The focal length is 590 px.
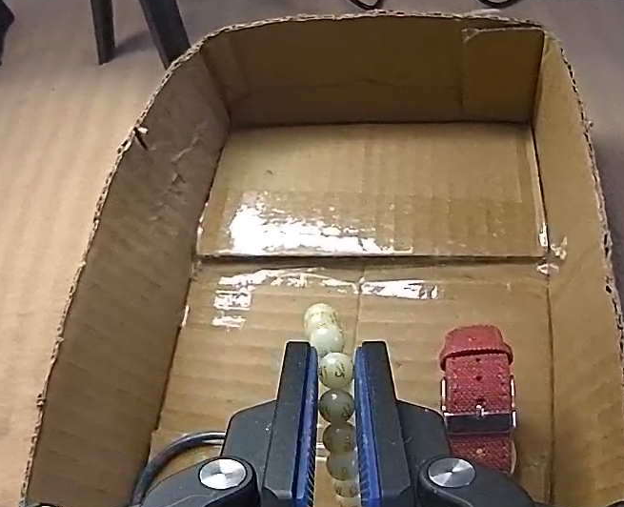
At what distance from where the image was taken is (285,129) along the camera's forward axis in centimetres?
29.3

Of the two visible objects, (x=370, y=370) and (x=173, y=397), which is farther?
(x=173, y=397)

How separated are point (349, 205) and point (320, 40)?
7.6 cm

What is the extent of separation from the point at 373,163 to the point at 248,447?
0.20 metres

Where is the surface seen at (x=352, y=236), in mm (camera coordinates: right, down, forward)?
(17, -7, 252)

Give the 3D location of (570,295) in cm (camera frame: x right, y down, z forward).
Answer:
(9.2, 1.6, 19.6)

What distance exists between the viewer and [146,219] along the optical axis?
238 mm

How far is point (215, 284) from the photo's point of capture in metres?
0.26

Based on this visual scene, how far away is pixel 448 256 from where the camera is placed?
237 millimetres

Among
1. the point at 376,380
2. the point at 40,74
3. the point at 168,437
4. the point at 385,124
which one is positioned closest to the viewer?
the point at 376,380

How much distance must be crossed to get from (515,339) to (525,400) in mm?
25

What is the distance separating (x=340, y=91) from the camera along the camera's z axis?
0.897ft

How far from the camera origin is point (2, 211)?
32.4 cm

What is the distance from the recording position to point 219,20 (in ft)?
1.23

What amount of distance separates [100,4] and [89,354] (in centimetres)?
25.0

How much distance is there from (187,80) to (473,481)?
228 millimetres

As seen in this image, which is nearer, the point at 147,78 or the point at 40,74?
the point at 147,78

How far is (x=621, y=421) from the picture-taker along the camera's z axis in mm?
140

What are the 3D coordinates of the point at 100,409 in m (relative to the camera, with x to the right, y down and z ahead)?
(-0.078, 0.058, 0.201)

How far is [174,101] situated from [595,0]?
10.39 inches

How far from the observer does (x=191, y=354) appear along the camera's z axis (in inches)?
9.62

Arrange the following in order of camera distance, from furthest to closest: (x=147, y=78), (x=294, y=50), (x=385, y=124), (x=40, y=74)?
(x=40, y=74), (x=147, y=78), (x=385, y=124), (x=294, y=50)

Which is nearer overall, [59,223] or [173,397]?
[173,397]
